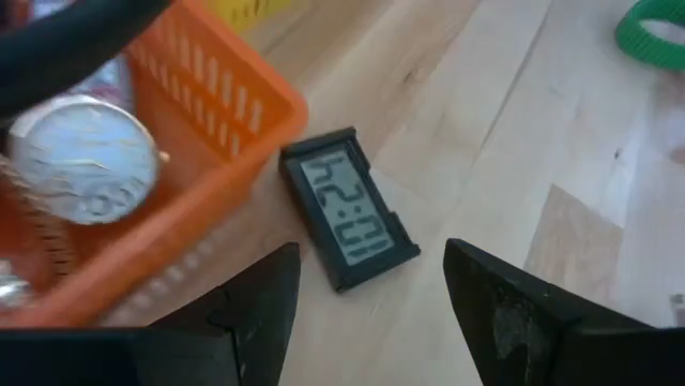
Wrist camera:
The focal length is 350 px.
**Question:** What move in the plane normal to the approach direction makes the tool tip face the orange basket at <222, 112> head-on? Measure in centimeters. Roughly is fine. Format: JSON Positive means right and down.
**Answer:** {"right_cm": -5, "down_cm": -4}

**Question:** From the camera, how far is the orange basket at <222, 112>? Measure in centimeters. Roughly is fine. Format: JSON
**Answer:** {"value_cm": 12}

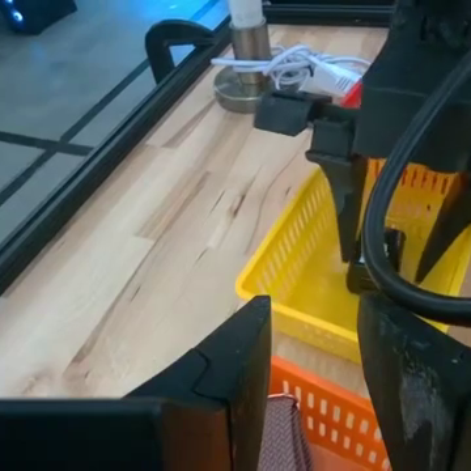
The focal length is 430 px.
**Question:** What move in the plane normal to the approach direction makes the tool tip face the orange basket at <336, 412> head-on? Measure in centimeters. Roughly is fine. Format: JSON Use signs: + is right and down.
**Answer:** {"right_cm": 2, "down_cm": 9}

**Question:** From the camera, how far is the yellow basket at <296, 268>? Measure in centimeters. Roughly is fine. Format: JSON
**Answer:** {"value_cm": 29}

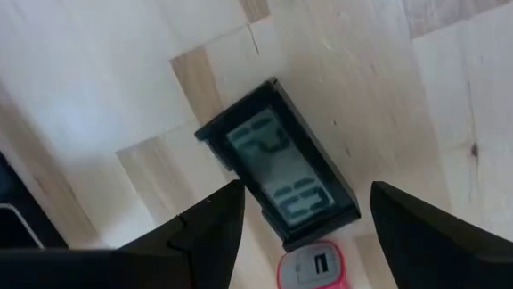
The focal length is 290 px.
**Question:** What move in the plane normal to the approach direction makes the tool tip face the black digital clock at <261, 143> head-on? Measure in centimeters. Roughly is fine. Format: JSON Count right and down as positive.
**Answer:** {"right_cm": -2, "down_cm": -2}

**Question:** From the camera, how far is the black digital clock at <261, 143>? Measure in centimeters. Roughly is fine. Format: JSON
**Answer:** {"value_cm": 11}

